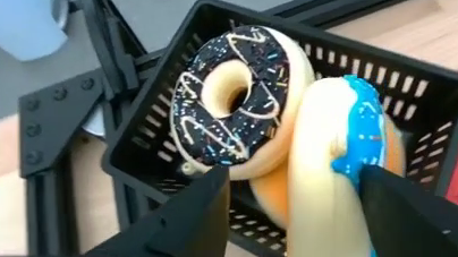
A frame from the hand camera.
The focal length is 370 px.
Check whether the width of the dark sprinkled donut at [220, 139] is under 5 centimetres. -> No
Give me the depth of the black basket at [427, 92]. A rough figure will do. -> 18 centimetres
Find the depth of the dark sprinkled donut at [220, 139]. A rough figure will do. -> 18 centimetres
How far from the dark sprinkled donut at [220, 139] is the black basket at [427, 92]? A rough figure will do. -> 11 centimetres
